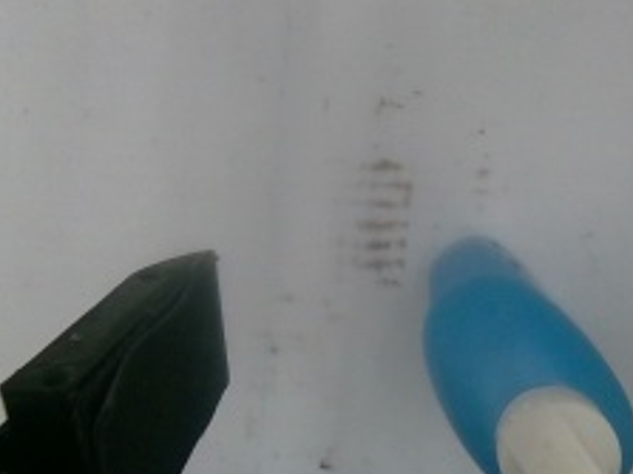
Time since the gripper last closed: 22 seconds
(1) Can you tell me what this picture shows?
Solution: A dark, angular gripper finger and a rounded blue object with a pale end sit over a whitish surface with brownish smudges.
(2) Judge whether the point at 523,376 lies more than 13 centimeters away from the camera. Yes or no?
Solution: Yes.
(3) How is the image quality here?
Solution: The photo is soft and low in resolution, with dull, greyish light.
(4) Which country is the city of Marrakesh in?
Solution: Marrakesh is in Morocco.
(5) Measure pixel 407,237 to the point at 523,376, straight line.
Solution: 17.8 centimeters.
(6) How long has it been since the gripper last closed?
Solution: It has been 22 seconds since the gripper last closed.
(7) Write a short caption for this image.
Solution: Blue object on a marked pale surface
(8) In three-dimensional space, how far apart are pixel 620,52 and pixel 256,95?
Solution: 20.3 centimeters.
